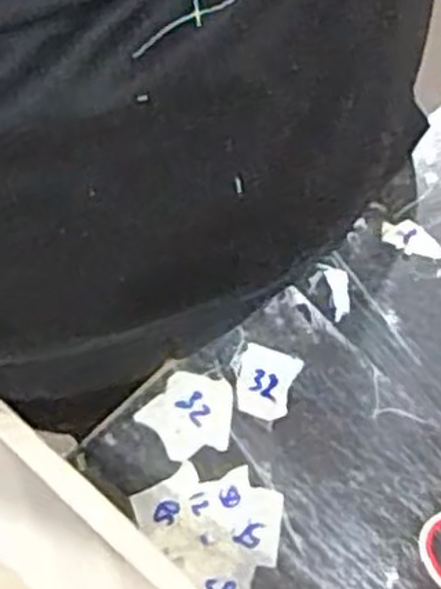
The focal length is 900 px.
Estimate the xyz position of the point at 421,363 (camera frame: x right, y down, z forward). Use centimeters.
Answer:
(14.1, 4.9, 62.3)

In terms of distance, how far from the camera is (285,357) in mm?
635

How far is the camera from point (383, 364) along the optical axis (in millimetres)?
626

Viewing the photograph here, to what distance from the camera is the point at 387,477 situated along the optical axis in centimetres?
60.7

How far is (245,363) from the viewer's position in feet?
2.09

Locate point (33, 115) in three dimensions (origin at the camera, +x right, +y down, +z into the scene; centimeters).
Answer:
(-5.5, -5.4, 27.8)

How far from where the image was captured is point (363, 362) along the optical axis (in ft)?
2.06

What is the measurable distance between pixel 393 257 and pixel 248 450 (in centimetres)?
17.1

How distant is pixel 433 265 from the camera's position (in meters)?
0.64

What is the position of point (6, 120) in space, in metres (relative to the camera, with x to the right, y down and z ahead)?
(-0.063, -0.052, 0.279)

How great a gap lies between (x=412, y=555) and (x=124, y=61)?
430 millimetres

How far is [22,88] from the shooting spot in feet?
0.90

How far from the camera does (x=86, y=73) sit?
27.1 centimetres

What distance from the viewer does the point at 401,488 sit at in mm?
604

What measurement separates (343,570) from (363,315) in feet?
0.57
